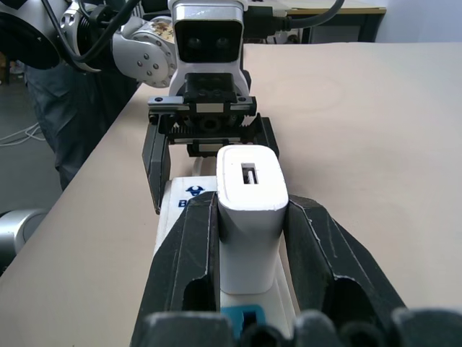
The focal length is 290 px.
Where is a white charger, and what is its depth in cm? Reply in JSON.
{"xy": [252, 194], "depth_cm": 8.9}
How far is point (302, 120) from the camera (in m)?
0.306
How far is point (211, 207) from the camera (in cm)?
8.4
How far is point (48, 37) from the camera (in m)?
0.268
